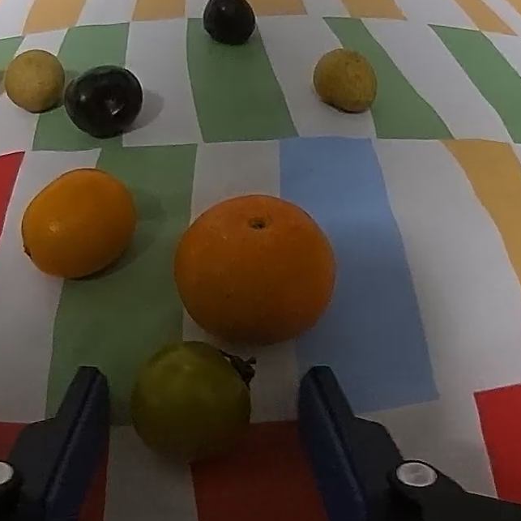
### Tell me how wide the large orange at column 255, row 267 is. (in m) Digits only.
0.040

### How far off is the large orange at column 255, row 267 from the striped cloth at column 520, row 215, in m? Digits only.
0.120

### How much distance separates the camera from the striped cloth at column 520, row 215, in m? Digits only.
0.163

